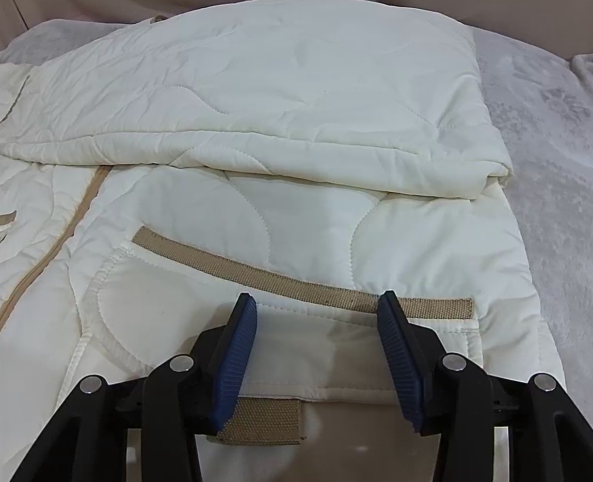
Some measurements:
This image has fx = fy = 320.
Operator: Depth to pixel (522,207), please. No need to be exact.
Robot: 18 centimeters
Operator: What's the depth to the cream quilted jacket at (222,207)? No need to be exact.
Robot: 15 centimeters
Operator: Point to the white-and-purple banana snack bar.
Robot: The camera can't see the white-and-purple banana snack bar from here.
